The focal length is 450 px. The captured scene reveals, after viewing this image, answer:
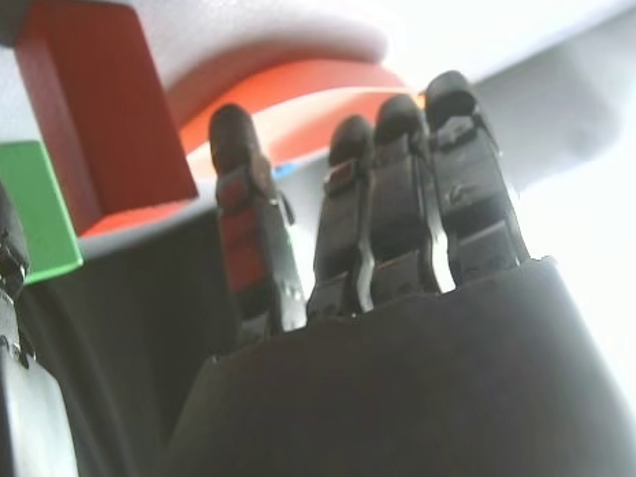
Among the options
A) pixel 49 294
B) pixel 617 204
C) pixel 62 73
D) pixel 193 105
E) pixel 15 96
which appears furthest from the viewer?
pixel 49 294

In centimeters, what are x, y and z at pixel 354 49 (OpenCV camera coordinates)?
(1.8, -9.2, 22.2)

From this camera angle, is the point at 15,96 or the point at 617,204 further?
the point at 617,204

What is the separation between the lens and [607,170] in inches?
15.96

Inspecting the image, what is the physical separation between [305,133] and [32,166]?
6.92 inches

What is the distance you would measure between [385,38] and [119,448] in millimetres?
737

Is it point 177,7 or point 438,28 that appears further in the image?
point 438,28

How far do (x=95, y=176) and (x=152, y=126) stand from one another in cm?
2.2

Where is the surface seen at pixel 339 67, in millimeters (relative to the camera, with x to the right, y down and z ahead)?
(10, -80, 213)

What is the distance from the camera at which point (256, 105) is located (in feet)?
0.65

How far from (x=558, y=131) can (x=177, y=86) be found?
0.34 metres

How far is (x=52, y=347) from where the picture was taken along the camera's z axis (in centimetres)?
68.5

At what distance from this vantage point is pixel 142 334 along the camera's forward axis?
76.7 cm

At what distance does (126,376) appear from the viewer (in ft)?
2.42

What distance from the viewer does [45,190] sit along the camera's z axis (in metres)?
0.20

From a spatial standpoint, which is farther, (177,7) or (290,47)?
(290,47)

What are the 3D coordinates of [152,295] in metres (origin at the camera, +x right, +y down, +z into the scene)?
(-0.292, 0.102, 0.793)

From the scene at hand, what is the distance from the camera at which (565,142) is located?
40.6 cm

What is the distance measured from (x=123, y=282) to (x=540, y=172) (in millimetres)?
654

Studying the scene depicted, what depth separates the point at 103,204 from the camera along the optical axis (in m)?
0.12

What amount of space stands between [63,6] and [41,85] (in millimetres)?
22

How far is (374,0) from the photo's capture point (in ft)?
0.59

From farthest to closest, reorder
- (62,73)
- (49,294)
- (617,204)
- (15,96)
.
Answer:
(49,294) > (617,204) > (15,96) > (62,73)
